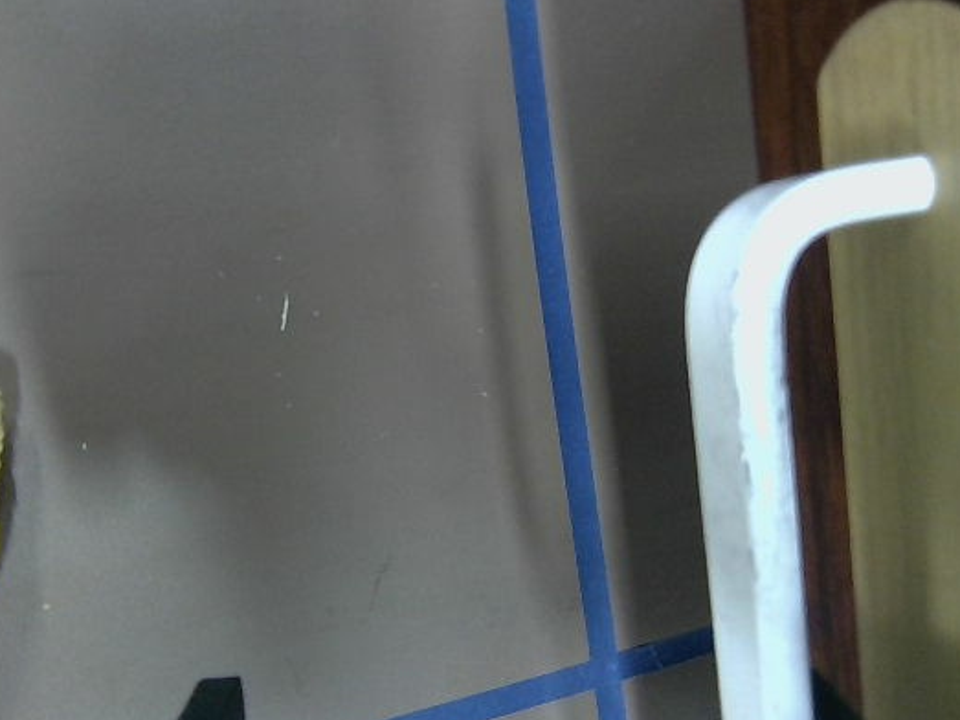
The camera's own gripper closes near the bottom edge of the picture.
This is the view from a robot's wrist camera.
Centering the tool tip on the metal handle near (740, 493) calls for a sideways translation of 3.3 cm right.
